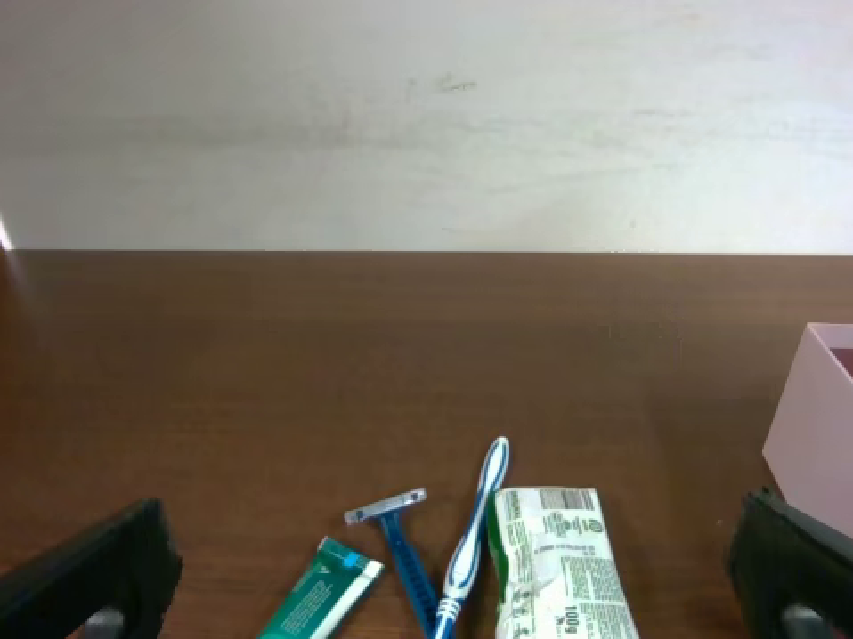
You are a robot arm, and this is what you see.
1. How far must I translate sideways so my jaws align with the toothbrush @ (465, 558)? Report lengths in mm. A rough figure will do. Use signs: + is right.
4
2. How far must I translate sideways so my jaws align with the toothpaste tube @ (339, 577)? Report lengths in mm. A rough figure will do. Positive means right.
-56
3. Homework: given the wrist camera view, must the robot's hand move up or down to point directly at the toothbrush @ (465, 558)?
down
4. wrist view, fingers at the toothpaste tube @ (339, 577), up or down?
down
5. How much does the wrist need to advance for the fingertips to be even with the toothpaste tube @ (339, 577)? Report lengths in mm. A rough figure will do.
121
